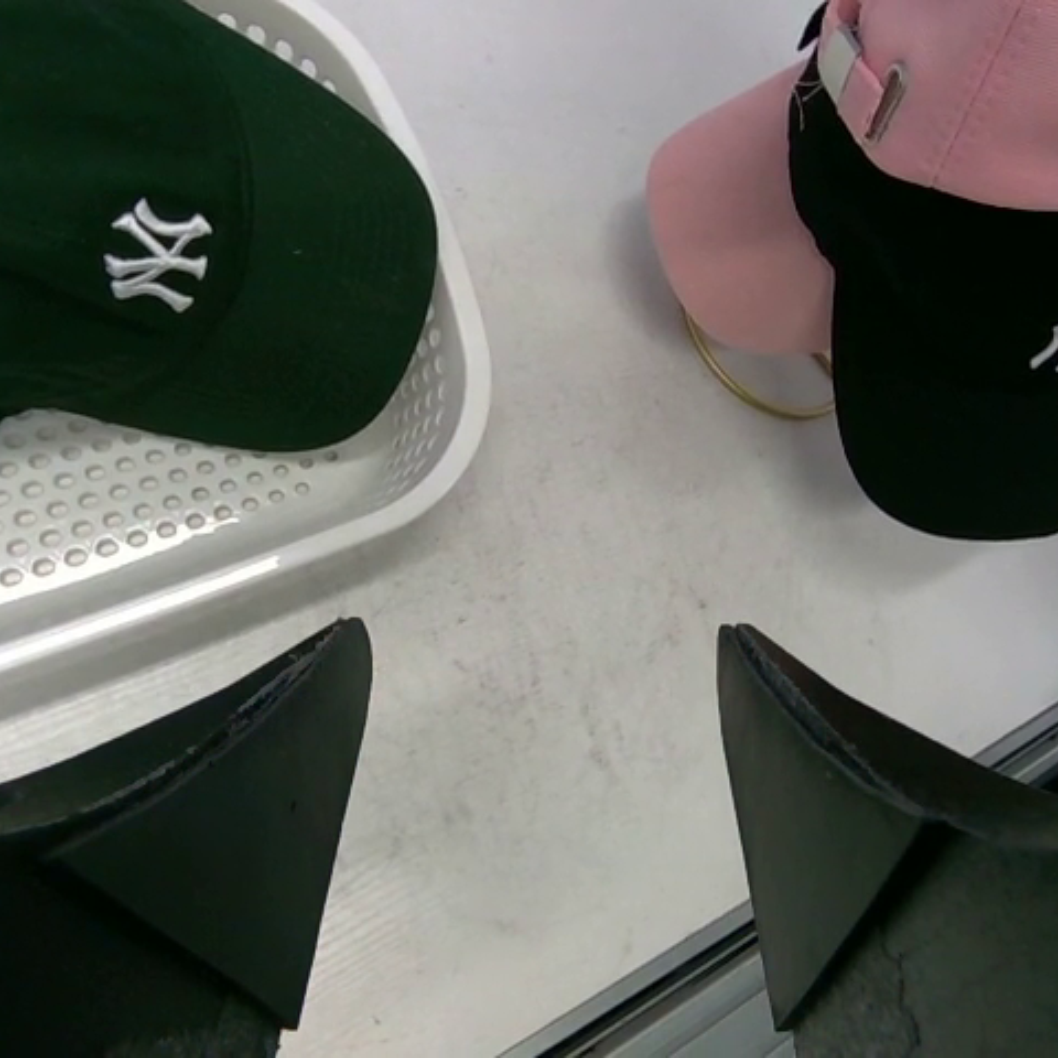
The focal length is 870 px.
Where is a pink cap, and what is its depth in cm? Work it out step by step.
Pixel: (748, 274)
Endpoints: (721, 106), (755, 351)
Apparent size = sqrt((755 - 721)^2 + (351 - 106)^2) = 247 px
Physical size: about 11.5 cm
Depth = focal length * physical size / apparent size = 870 * 11.5 / 247 = 40.5 cm
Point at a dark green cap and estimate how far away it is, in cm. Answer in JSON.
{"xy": [142, 230], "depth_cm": 27.3}
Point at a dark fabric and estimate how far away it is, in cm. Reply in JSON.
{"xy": [973, 441], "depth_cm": 41.1}
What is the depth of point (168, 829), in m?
0.078
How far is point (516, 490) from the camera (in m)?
0.442
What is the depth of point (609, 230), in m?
0.496
